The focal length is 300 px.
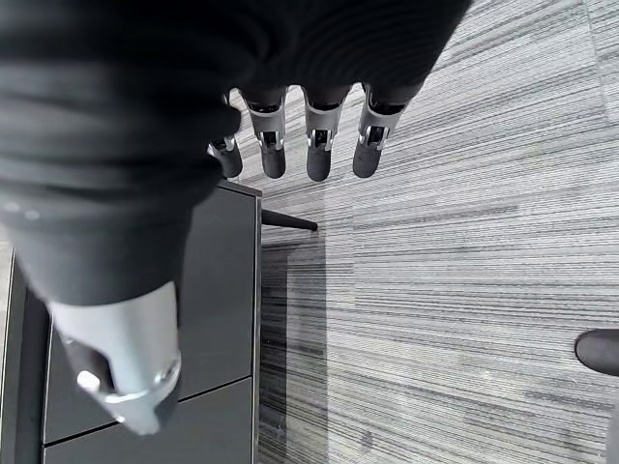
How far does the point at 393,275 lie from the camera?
2.188 feet

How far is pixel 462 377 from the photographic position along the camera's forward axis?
0.561 metres

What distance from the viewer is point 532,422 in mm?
487

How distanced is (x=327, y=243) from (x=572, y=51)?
0.569 meters

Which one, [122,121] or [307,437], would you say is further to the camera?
[307,437]

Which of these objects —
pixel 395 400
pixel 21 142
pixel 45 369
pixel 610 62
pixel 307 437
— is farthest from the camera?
pixel 307 437

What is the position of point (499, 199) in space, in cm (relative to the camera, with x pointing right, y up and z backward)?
(36.4, 8.1, -54.3)

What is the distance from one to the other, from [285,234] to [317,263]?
149 mm

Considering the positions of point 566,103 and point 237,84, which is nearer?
point 237,84

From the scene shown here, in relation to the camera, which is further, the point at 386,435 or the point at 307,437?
the point at 307,437

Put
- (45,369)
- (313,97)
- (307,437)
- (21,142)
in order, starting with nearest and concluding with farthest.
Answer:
(21,142) < (313,97) < (45,369) < (307,437)

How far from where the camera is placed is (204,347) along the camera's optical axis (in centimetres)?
51.6

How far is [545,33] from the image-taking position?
1.679 ft

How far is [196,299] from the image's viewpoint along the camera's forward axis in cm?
51.0

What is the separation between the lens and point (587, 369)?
0.448 m

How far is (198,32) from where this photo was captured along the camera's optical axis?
0.176 ft

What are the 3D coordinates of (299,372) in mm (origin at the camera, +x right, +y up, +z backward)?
(14, -343, -823)

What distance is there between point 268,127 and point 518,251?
547mm

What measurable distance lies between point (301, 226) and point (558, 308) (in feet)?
1.689

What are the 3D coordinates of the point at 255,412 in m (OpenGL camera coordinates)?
(-0.075, -0.325, -0.595)

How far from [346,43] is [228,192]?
524mm

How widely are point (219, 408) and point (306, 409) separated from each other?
344 mm

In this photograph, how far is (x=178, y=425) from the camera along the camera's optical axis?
47.4 cm
